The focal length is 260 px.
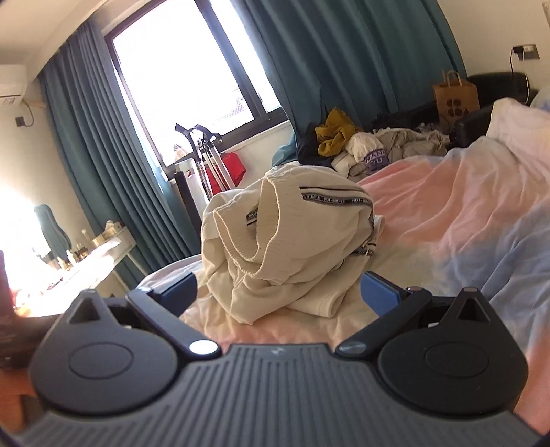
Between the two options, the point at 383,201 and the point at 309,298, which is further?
the point at 383,201

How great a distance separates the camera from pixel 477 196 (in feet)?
1.262

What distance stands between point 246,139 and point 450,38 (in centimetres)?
170.5

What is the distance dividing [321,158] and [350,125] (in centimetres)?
21.6

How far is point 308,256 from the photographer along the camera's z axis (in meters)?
0.402

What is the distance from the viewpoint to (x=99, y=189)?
1.647 metres

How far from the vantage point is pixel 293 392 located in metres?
0.043

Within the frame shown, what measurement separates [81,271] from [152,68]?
4.947ft

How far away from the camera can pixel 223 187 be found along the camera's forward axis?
1530 mm

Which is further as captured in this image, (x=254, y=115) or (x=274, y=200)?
(x=254, y=115)

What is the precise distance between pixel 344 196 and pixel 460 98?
1.353 metres

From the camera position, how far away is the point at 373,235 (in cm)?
45.6

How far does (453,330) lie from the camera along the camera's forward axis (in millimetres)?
54

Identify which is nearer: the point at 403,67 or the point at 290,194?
the point at 290,194

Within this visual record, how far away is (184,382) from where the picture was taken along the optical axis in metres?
0.043

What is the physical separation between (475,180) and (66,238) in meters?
2.191

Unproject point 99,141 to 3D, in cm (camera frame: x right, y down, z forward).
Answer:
(-136.0, -54.4, 153.1)

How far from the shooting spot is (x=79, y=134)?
1.535 meters

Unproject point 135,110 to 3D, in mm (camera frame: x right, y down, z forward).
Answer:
(-1080, -766, 1583)

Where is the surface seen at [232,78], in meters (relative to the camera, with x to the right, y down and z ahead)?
(-0.333, -0.947, 1.602)

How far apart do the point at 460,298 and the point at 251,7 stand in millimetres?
1724

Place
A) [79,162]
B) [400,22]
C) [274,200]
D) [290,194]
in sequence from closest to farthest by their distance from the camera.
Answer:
[290,194] → [274,200] → [400,22] → [79,162]

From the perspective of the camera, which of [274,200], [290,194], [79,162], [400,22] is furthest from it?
[79,162]
